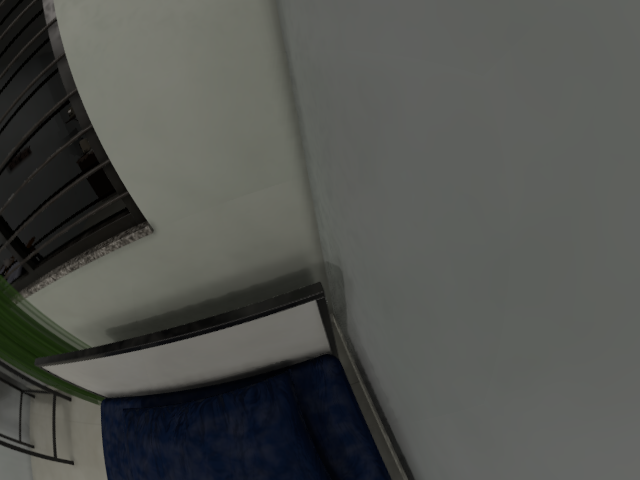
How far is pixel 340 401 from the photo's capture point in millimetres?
549

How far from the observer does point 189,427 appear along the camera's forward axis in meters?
0.401

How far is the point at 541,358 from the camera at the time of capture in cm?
7.5

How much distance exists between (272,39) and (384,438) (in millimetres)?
1277

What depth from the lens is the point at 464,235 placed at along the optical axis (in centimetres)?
12.4

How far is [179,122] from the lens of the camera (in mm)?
374

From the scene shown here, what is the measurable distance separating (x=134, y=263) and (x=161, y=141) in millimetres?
371

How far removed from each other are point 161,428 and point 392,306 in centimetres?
64.6

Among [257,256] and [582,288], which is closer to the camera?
[582,288]

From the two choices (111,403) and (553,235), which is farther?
(111,403)

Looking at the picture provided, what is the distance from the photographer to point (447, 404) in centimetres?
18.8

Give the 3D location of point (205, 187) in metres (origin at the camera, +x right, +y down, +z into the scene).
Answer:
(-0.255, -0.117, 0.489)

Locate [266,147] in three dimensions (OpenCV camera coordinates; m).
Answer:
(-0.113, -0.196, 0.478)

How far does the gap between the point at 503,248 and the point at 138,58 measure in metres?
0.550

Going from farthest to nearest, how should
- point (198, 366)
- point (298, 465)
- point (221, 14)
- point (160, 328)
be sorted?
point (160, 328)
point (198, 366)
point (298, 465)
point (221, 14)

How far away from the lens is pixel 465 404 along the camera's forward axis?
0.504 ft

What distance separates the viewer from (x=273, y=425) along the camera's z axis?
423mm

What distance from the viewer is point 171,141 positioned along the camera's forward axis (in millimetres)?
392

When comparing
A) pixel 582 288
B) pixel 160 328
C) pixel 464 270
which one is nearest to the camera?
pixel 582 288

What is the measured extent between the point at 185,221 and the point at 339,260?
1.249 ft

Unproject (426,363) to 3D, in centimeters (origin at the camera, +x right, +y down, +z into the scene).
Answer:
(11.6, 13.5, 22.3)

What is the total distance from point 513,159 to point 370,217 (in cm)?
19.4

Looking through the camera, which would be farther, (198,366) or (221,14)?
(198,366)
